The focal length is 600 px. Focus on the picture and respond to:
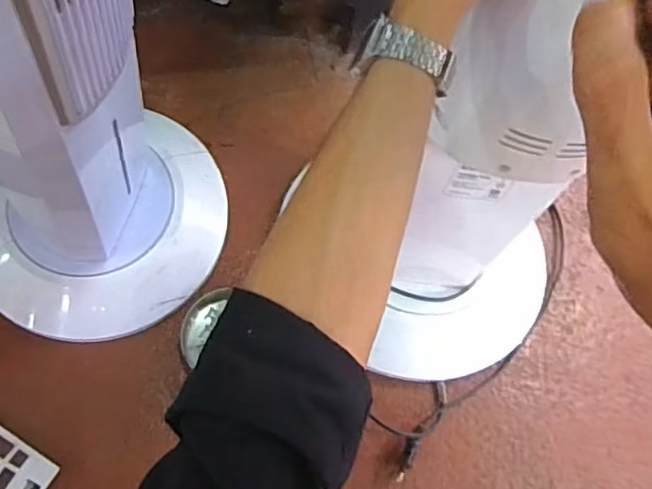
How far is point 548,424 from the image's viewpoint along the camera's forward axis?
2.518 feet

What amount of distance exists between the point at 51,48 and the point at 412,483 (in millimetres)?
583

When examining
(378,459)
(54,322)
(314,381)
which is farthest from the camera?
(54,322)

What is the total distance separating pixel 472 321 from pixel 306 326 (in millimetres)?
498

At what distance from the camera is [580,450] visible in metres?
0.762

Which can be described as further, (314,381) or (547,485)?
(547,485)

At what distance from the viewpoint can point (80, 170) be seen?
51.6 centimetres

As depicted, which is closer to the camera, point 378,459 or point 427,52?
point 427,52

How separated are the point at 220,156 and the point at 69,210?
295 millimetres

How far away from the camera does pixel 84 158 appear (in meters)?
0.514

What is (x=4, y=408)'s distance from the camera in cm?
64.2

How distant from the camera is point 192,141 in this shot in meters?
0.807

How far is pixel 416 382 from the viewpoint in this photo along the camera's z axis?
756 mm

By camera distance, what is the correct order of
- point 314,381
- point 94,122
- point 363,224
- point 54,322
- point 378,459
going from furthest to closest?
point 54,322, point 378,459, point 94,122, point 363,224, point 314,381

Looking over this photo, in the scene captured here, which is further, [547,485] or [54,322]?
[54,322]

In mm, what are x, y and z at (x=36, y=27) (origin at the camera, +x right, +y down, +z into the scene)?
(-185, -138, 355)

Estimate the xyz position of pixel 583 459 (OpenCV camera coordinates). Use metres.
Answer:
(0.291, 0.250, 0.757)

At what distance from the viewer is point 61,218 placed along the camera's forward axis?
0.612 m

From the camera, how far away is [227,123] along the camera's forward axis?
0.865 metres

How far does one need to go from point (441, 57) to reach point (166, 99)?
0.574 meters

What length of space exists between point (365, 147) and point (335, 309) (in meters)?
0.087

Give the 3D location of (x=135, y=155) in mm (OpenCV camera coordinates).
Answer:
(-229, -106, 682)

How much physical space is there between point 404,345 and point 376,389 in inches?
2.49
